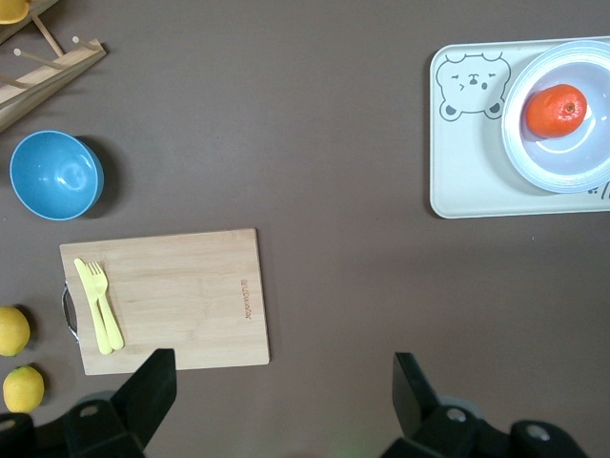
How much distance separates the camera from pixel (312,80) (mm)? No need to be exact. Answer in a sentence.
The distance between the lens and pixel (312,80) is 577mm.
depth of pixel (249,148)
Give it in mm. No need to be exact. Answer in a sentence.
Pixel (249,148) sits 595mm from the camera.
I want to know how far pixel (342,279) is from the camera. Give it in mm. No need to be exact. Answer in a sentence.
In this image, the depth of pixel (342,279) is roughly 628mm.
How far away does pixel (30,238) sit from the point where this was shot (mm)? No need to be exact. Answer in a sentence.
The image puts pixel (30,238) at a depth of 624mm.
So how far away from us is pixel (70,218) in this picture (mm)? No need to be exact. Answer in a sentence.
Pixel (70,218) appears at a camera distance of 569mm.
Camera-to-pixel (192,253) range (mm)? No need to be exact. Answer in a sentence.
From the lens, pixel (192,253) is about 611mm away.
Guess how far pixel (294,236) is from the lens. Give it in mm. No need to be exact. Answer in a sentence.
The range from the camera to pixel (294,236) is 618mm.
